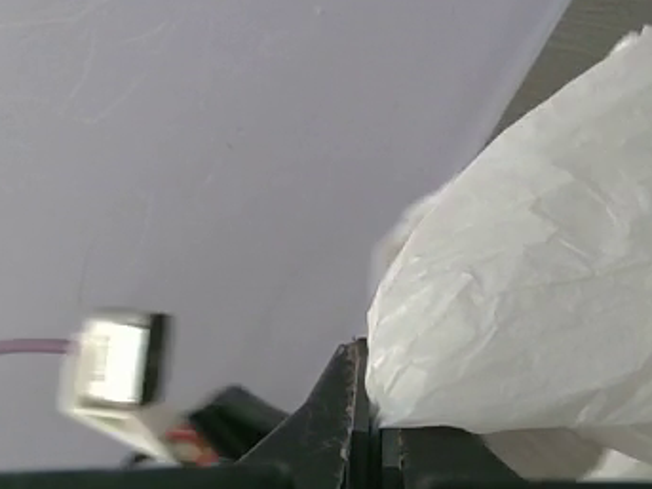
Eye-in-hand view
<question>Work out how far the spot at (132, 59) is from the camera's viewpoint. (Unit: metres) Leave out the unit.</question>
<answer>0.583</answer>
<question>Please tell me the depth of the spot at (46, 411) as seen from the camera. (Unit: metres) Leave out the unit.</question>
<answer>0.666</answer>
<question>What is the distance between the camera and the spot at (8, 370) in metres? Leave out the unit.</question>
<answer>0.639</answer>
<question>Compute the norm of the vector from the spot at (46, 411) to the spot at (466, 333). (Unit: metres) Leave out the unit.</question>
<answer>0.631</answer>
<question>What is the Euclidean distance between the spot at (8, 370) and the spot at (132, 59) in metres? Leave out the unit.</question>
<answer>0.276</answer>
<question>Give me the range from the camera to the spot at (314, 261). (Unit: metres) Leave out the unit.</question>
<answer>0.701</answer>
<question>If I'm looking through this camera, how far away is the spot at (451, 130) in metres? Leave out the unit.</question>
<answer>0.701</answer>
